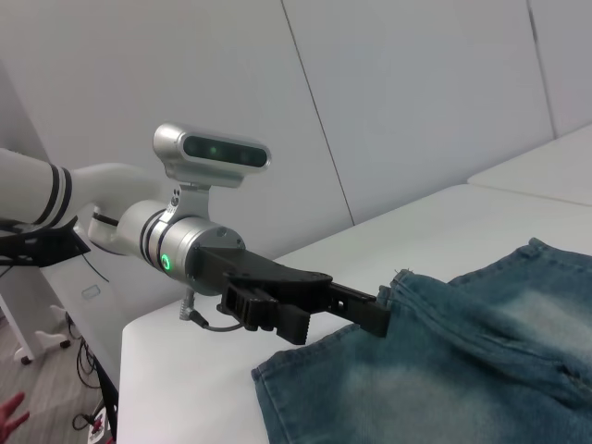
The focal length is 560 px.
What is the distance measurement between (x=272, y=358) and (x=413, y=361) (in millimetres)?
151

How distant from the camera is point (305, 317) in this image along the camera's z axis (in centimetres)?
34.2

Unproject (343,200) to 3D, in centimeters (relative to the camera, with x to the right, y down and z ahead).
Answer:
(7.0, -3.9, 93.8)

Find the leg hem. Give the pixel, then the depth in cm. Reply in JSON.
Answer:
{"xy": [407, 288], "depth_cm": 57.2}

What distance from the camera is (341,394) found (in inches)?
19.00

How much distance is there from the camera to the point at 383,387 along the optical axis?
0.473m

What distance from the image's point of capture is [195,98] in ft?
2.780

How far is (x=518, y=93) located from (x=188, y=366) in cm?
71.0

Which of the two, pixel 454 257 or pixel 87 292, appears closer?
pixel 454 257

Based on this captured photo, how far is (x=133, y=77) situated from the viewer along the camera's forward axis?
0.819 metres

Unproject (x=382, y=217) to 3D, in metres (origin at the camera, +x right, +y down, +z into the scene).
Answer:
(0.132, -0.009, 0.912)

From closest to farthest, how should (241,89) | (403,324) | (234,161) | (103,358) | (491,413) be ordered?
1. (491,413)
2. (234,161)
3. (403,324)
4. (241,89)
5. (103,358)

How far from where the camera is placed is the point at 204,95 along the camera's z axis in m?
0.849

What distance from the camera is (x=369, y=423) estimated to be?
0.433m

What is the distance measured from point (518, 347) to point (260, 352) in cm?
28.3

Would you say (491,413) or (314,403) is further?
(314,403)

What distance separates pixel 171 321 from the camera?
2.610ft

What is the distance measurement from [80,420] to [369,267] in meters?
1.615
